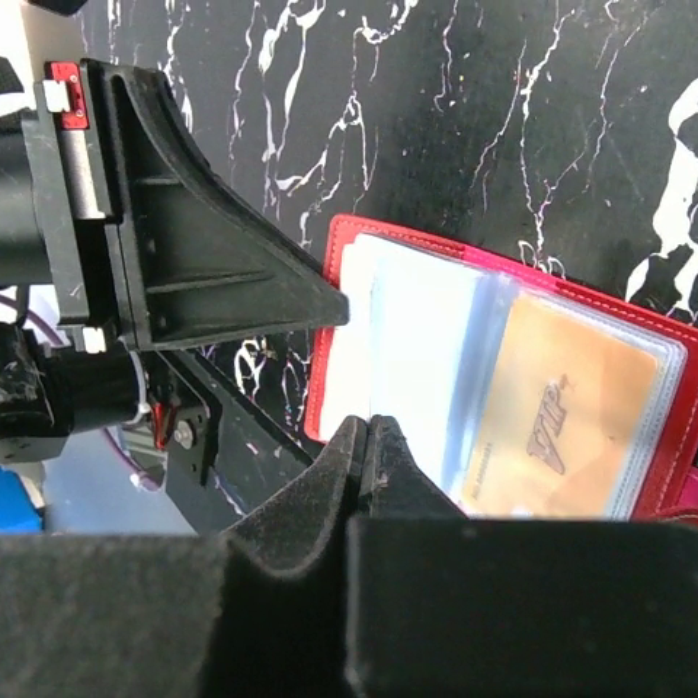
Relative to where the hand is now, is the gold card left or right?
Right.

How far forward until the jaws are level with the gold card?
Approx. 4.0 centimetres.

